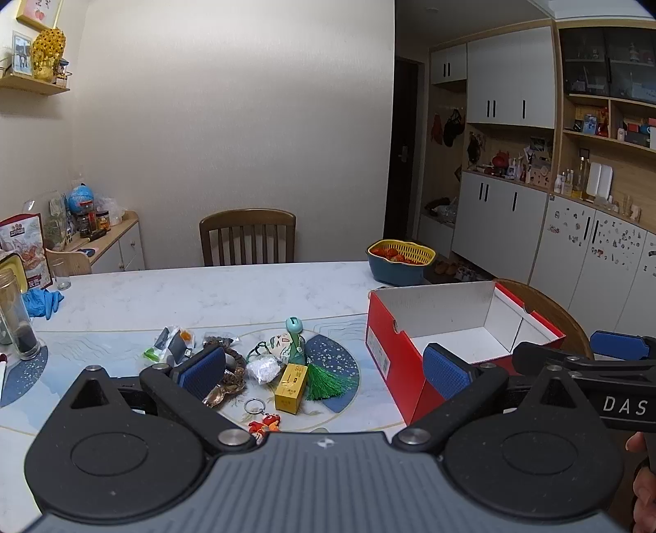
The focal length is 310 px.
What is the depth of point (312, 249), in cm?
162.4
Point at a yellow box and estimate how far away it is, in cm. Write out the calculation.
Pixel: (290, 387)
Endpoints: (278, 384), (304, 391)
Span in pixels = √((304 − 278)² + (391 − 384)²) = 27 px
True span ≈ 3.7 cm
Depth = focal length × true span ÷ span in pixels = 310 × 3.7 ÷ 27 = 42.5 cm
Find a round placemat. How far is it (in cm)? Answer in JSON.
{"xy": [336, 356], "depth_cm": 51.6}
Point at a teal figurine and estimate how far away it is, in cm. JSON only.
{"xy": [294, 342], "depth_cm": 48.7}
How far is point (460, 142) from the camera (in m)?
2.894
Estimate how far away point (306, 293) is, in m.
0.725
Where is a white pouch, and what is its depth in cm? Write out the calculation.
Pixel: (263, 368)
Endpoints: (254, 358), (274, 378)
Span in pixels = √((274 − 254)² + (378 − 358)²) = 28 px
True span ≈ 4.3 cm
Depth = focal length × true span ÷ span in pixels = 310 × 4.3 ÷ 28 = 47.6 cm
